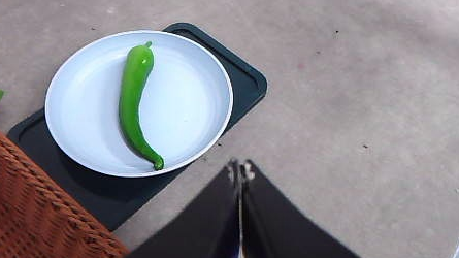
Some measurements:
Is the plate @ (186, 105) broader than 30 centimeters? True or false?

False

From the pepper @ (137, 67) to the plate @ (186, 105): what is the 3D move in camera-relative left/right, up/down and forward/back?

5.5 centimeters right, 4.4 centimeters down, 0.1 centimeters forward

